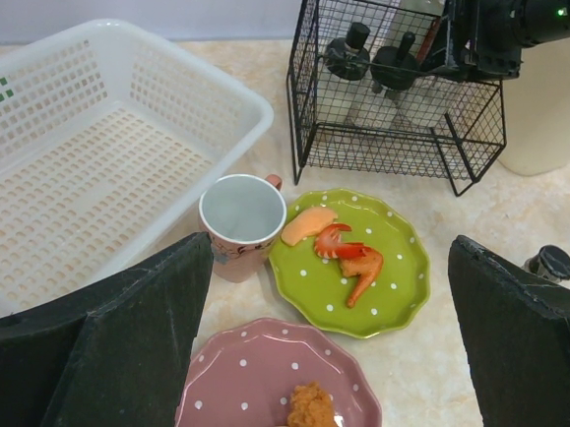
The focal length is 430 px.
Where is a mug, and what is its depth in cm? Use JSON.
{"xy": [241, 206], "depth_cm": 44.5}
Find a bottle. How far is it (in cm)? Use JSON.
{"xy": [346, 58], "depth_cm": 51.6}
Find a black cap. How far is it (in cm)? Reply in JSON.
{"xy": [357, 30], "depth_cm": 50.8}
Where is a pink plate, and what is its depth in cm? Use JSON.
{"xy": [265, 357], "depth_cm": 41.1}
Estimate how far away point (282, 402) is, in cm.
39.0
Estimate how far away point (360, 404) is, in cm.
40.2
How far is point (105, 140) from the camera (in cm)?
53.3
